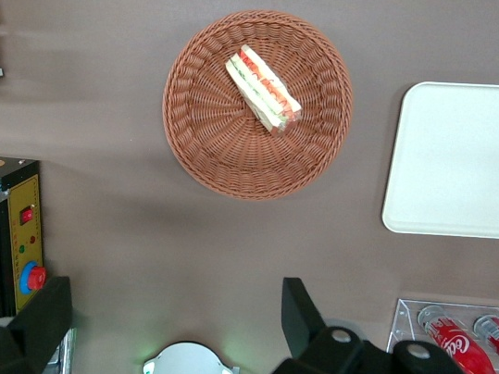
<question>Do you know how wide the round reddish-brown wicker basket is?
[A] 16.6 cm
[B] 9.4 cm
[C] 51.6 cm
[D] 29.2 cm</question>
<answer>D</answer>
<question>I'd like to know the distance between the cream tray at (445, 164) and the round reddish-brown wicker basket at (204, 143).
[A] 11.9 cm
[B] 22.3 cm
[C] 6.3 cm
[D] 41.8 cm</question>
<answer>D</answer>
